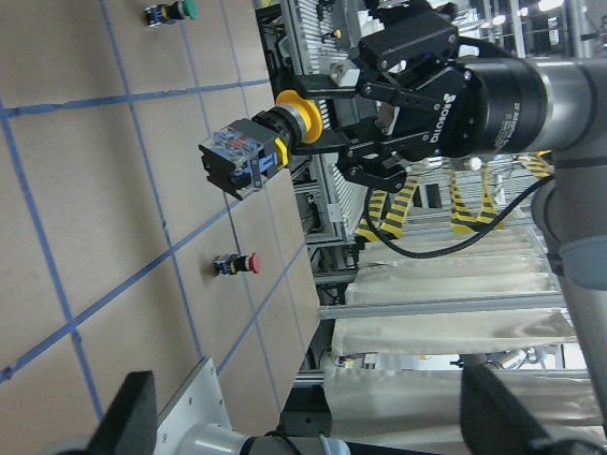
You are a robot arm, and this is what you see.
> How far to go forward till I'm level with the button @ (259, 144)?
0.210 metres
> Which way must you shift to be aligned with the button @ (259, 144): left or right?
left
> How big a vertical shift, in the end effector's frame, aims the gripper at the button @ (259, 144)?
up by 0.076 metres
